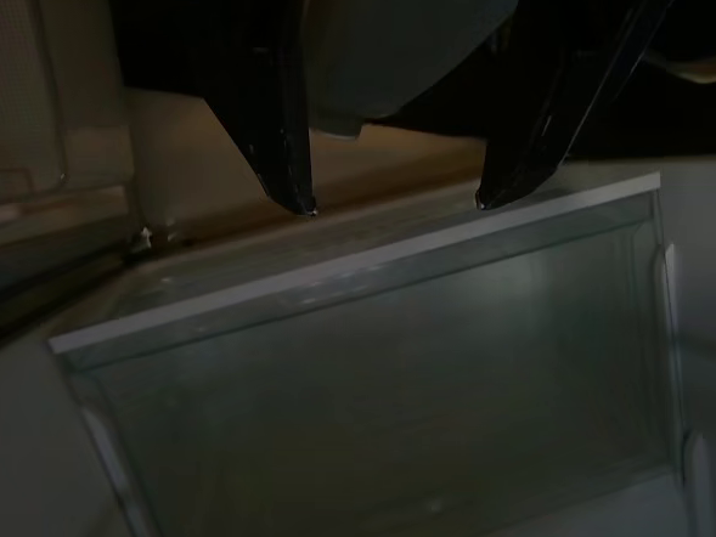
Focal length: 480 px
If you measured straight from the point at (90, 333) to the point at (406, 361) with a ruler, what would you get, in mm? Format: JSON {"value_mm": 222}
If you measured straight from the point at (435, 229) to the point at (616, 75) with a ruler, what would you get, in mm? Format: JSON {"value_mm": 267}
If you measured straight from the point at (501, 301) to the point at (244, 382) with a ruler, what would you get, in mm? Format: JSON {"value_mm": 201}
